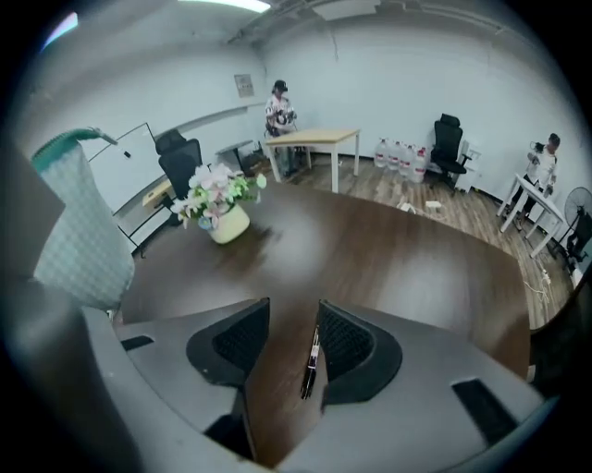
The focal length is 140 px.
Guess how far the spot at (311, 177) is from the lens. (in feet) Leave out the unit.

7.4

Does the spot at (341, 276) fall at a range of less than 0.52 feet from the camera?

Nope.

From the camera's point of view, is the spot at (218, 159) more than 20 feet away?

Nope.

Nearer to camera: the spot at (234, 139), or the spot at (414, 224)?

spot at (414, 224)

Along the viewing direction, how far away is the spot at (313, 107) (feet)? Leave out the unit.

7.8

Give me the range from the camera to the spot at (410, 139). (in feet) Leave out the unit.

5.8

